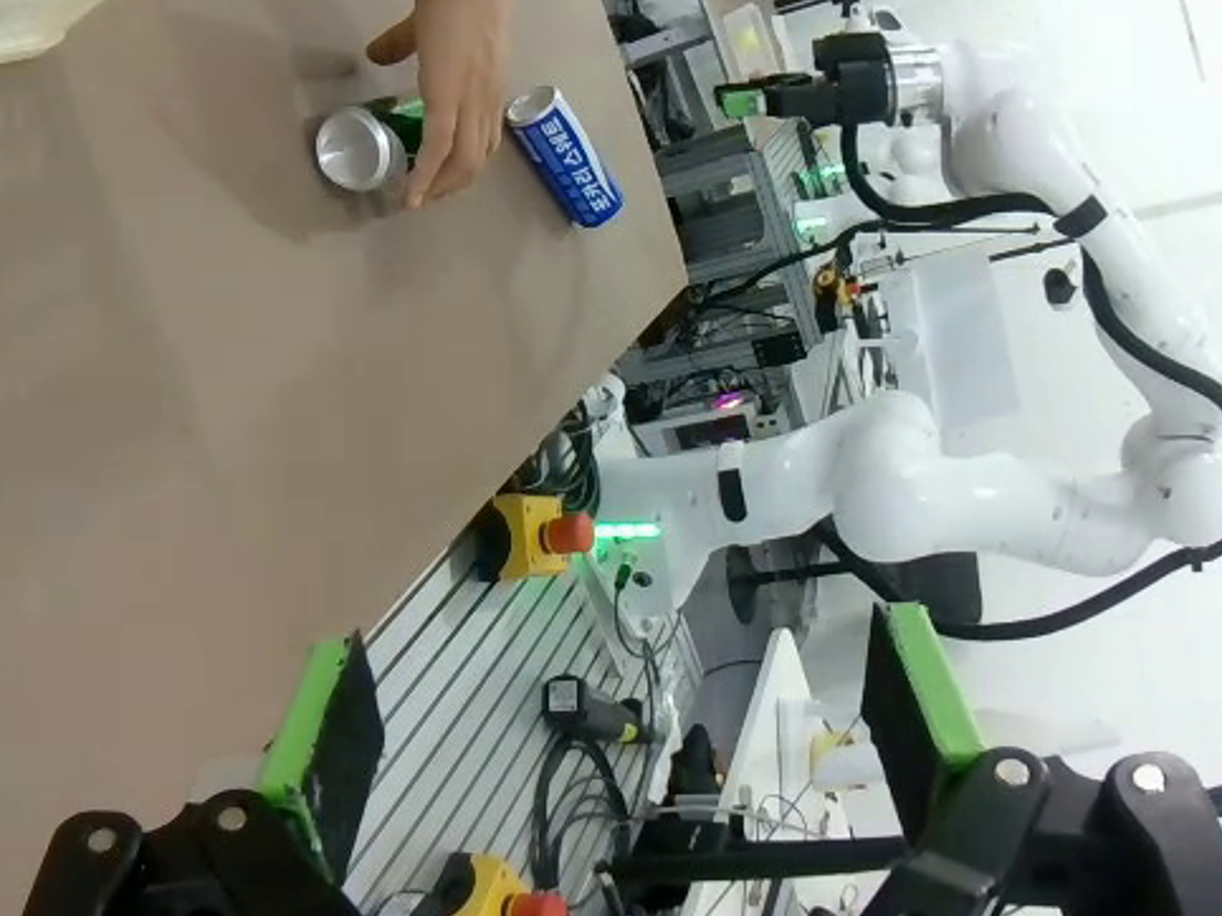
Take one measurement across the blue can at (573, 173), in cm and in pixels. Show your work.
Actual size: about 13.4 cm
Edge pixels: (527, 95), (602, 221)
Apparent size = sqrt((602 - 527)^2 + (221 - 95)^2) = 147 px
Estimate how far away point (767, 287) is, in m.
2.812
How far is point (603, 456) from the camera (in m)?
1.070
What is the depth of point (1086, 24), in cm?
335.4
